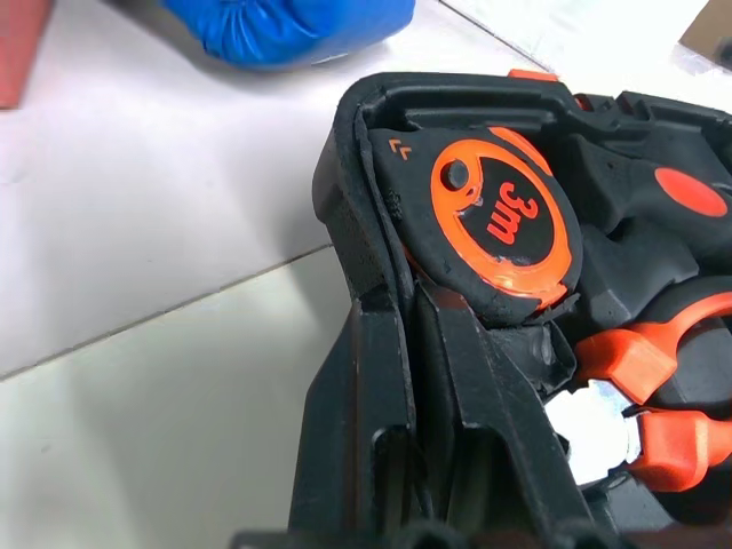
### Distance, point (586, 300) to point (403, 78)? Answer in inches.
About 3.2 in apart.

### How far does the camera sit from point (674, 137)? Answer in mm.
180 mm from the camera.

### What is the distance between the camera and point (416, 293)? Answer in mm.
It's about 96 mm away.

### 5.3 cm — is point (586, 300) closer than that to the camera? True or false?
false

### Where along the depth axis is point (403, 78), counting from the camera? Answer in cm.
Around 12.4 cm.

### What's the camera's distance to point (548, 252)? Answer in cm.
I'd estimate 11.9 cm.

